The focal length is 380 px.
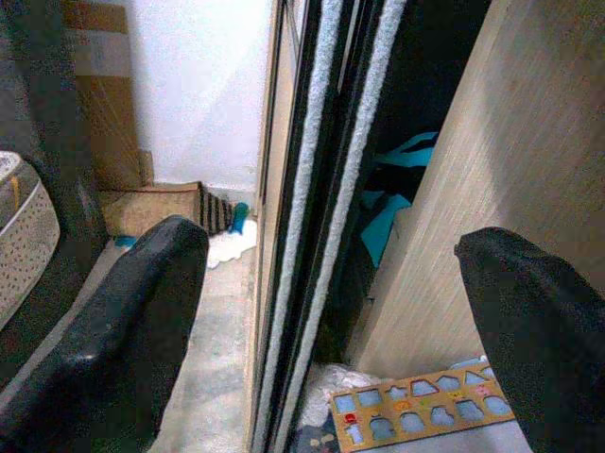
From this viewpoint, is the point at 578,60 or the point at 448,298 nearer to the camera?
the point at 578,60

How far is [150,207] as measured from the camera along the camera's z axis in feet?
4.054

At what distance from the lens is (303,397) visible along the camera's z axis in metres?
0.594

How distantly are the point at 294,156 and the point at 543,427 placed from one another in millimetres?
256

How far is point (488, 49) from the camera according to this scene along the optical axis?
331mm

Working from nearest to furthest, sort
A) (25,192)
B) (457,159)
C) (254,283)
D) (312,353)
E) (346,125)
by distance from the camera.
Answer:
(346,125)
(457,159)
(312,353)
(25,192)
(254,283)

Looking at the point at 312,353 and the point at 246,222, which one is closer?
the point at 312,353

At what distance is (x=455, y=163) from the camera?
0.391 metres

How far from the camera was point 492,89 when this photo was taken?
13.68 inches

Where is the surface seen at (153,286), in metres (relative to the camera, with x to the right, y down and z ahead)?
(-0.026, 0.011, 0.067)

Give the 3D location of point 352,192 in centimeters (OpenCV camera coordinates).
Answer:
(3.9, -2.3, 30.0)

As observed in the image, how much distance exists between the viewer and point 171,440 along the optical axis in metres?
0.776

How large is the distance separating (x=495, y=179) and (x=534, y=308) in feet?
1.222

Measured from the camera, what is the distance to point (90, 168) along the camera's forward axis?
39.86 inches

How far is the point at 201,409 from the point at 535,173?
0.779 meters

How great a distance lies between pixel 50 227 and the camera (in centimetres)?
84.1

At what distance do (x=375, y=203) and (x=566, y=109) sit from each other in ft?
0.736

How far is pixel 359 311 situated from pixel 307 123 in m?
0.382

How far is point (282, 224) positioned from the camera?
35.5 centimetres

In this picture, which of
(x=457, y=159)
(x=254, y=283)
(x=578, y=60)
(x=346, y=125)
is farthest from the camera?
(x=254, y=283)

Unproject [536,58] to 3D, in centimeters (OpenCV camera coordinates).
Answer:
(20.0, -14.1, 32.6)

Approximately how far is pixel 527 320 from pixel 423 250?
39.6 centimetres

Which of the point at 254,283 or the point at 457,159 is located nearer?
the point at 457,159
